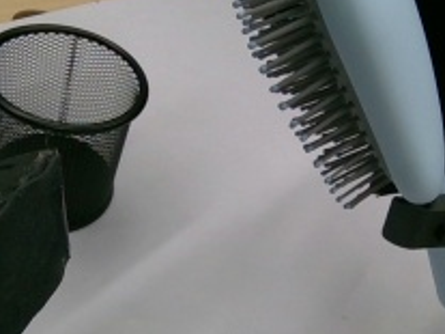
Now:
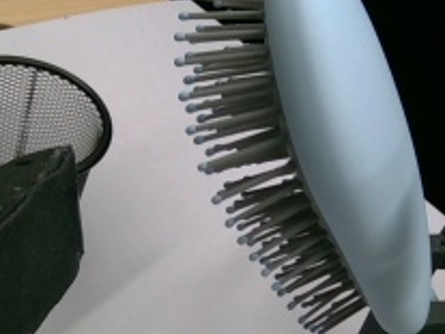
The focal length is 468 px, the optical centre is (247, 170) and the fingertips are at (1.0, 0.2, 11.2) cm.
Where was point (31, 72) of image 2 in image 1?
[71, 39]
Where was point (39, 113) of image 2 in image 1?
[80, 76]
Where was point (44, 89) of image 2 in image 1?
[83, 56]
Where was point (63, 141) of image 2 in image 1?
[104, 99]
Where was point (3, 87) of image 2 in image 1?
[46, 54]
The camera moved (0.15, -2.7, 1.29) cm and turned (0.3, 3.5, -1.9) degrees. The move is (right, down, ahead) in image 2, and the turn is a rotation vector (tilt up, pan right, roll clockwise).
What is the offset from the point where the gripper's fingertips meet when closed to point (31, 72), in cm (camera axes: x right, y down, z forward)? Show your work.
Match in image 1: (71, 39)
Lens distortion: small
Without the rotation = (71, 39) rotated by (-0.3, -3.5, 1.9) degrees = (42, 32)
Disparity in y = 32 − 72 = -40 px
Pixels from centre = 32 − 170 = -138 px
Depth = (focal length × move down − pixels from centre × move ahead) / disparity = (468 × (-2.7) − (-138) × 1.29) / (-40) = (-1263.6 − (-178.02)) / (-40) = -1085.58 / (-40) = 27.1 cm
Right of the camera = (x − centre x) × depth / focal length = (31 − 247) × 27.1 / 468 = -12.5 cm
Down from the camera = (y − centre y) × depth / focal length = (72 − 170) × 27.1 / 468 = -5.7 cm
From the fingertips = (right, down, depth) − fingertips = (-12.5, -5.7, 27.1) − (1.0, 0.2, 11.2) = (-13.5, -5.9, 15.9) cm
Between the fingers? no
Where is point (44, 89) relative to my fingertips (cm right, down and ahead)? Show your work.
Match in image 1: (83, 56)
Lens distortion: small
Without the rotation = (83, 56) rotated by (-0.3, -3.5, 1.9) degrees = (54, 50)
Disparity in y = 50 − 89 = -39 px
Pixels from centre = 50 − 170 = -120 px
Depth = (focal length × move down − pixels from centre × move ahead) / disparity = (468 × (-2.7) − (-120) × 1.29) / (-39) = (-1263.6 − (-154.8)) / (-39) = -1108.8 / (-39) = 28.4 cm
Right of the camera = (x − centre x) × depth / focal length = (44 − 247) × 28.4 / 468 = -12.3 cm
Down from the camera = (y − centre y) × depth / focal length = (89 − 170) × 28.4 / 468 = -4.9 cm
From the fingertips = (right, down, depth) − fingertips = (-12.3, -4.9, 28.4) − (1.0, 0.2, 11.2) = (-13.3, -5.1, 17.2) cm
Between the fingers? no
